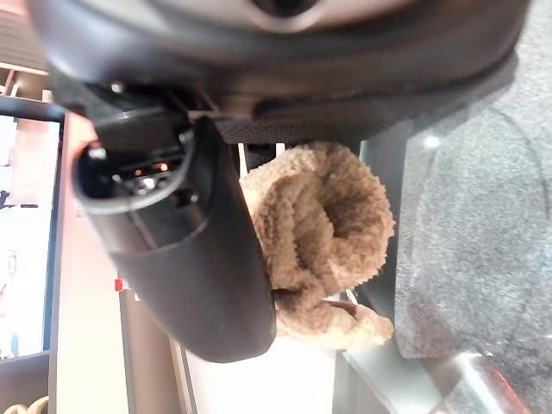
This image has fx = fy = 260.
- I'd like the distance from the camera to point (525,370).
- ~18.5 cm
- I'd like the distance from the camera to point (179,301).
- ~7.7 cm
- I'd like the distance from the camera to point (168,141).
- ~6.0 cm
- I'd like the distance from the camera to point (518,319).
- ~18.8 cm
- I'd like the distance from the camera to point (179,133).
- ~6.2 cm
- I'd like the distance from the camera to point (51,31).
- ~4.6 cm
